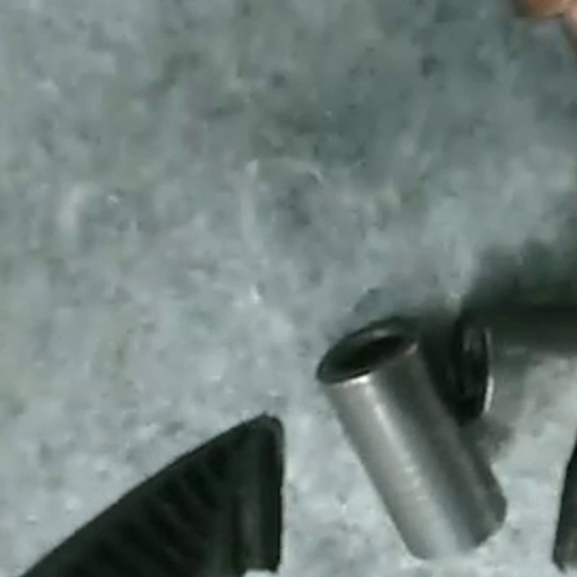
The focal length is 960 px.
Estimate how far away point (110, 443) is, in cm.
14.9
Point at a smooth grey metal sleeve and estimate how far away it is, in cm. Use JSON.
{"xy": [439, 490], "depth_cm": 14.7}
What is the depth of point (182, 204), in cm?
14.3
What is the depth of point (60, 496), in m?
0.149
